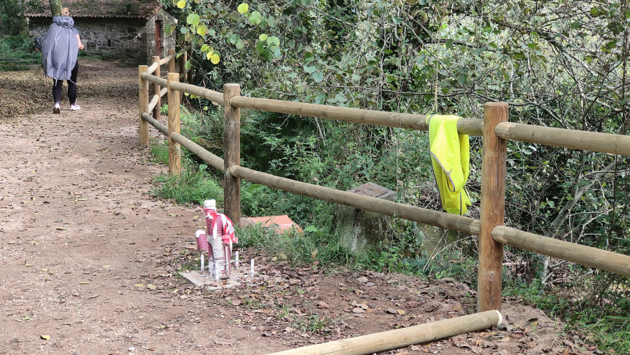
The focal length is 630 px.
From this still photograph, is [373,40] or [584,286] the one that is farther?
[373,40]

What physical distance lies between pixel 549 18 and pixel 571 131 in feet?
12.1

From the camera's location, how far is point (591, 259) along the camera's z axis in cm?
319

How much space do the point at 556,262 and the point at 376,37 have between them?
9.02ft

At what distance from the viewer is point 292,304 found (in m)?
4.10

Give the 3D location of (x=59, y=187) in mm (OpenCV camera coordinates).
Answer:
(-2990, 115, 7355)

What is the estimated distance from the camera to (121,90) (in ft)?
52.7

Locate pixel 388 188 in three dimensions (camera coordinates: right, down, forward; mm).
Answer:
(636, 97, 5457)

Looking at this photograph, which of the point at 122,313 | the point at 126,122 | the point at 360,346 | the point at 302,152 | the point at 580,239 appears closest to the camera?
the point at 360,346

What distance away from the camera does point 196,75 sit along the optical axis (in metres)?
13.3

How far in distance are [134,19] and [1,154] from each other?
62.4 ft

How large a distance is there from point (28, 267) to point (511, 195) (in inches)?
168

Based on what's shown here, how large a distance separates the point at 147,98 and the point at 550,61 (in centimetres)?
586

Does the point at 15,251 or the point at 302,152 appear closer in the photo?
the point at 15,251

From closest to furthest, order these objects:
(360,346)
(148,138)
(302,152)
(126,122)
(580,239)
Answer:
(360,346) < (580,239) < (302,152) < (148,138) < (126,122)

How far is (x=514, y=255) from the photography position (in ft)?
19.4

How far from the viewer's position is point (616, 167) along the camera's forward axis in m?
4.16

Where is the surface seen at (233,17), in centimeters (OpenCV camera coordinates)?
(-80, -157, 615)

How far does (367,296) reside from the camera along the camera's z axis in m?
4.23

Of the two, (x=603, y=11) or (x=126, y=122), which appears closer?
(x=603, y=11)

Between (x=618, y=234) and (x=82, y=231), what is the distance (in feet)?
16.0

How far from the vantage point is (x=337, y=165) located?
6141mm

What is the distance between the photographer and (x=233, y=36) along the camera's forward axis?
538cm
